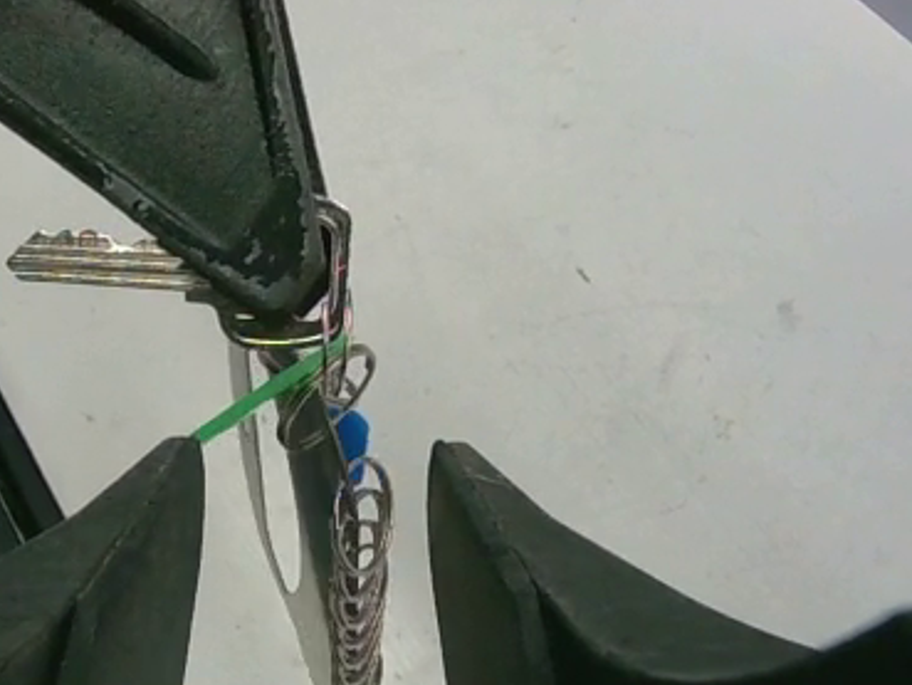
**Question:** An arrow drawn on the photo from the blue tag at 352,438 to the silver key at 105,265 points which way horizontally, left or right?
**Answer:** left

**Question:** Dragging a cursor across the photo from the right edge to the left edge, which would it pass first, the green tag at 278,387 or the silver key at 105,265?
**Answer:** the green tag

